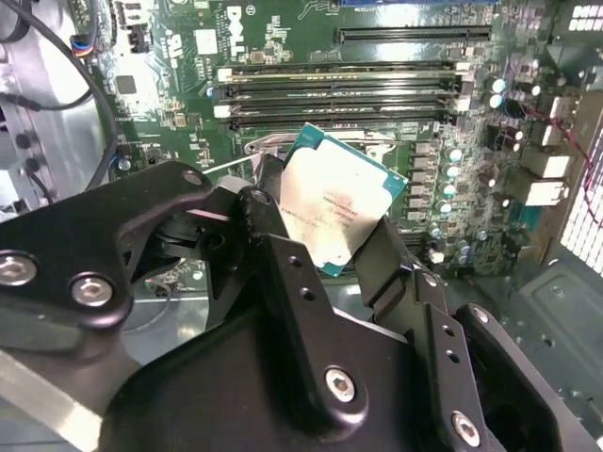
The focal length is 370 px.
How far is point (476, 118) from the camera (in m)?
0.252
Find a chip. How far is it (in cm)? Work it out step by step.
Location: (330, 202)
Edges: (282, 177), (372, 229)
Span in the image = √((372 − 282)² + (229 − 177)²) = 104 px
True span ≈ 4.1 cm
Depth = focal length × true span ÷ span in the image = 370 × 4.1 ÷ 104 = 14.6 cm
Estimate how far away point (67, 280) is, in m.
0.060
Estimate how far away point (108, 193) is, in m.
0.083
